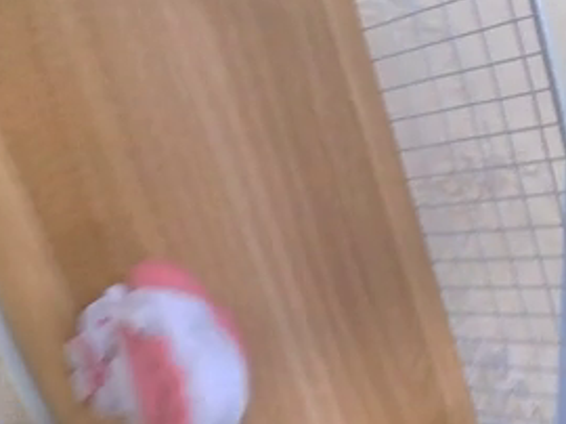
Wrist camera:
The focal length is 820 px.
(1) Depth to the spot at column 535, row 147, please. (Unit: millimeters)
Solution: 436 mm
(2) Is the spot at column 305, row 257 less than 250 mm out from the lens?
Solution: No
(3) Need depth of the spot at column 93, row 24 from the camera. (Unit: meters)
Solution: 0.260 m
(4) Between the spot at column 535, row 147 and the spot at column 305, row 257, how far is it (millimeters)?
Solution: 174 mm
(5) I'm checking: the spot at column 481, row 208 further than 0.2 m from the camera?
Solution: Yes
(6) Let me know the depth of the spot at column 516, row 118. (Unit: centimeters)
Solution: 43.0 cm
